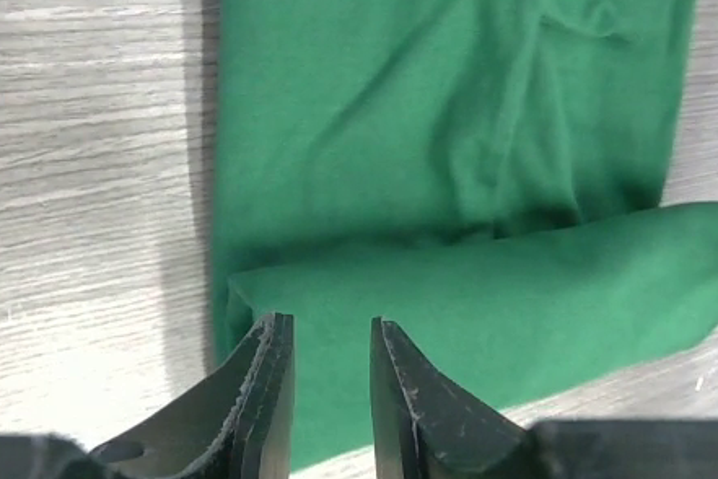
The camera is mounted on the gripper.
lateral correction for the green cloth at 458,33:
right
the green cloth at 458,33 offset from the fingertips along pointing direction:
12 centimetres
